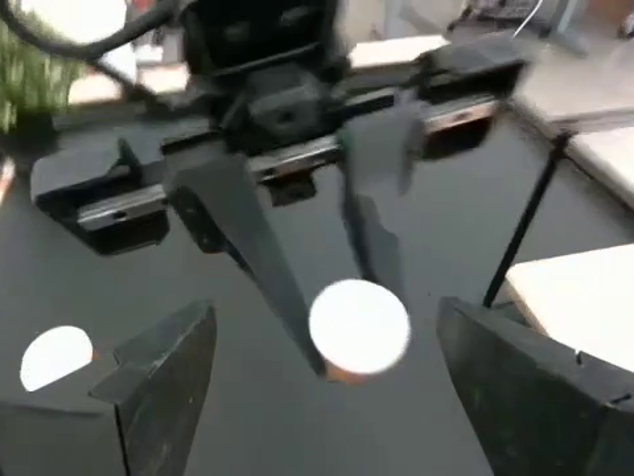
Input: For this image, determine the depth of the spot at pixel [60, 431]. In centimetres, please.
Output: About 4.3 cm
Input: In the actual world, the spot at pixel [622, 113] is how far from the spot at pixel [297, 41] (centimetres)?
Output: About 281.6 cm
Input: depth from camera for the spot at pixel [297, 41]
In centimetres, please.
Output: About 15.3 cm
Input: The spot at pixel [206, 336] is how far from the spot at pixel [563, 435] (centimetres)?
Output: About 6.8 cm
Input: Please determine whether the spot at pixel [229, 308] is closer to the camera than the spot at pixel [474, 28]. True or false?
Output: True
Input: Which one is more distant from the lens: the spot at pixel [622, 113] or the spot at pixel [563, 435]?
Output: The spot at pixel [622, 113]
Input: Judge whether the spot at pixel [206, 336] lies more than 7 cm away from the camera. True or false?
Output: True
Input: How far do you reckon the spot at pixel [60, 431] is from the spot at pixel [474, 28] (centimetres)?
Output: About 359.1 cm
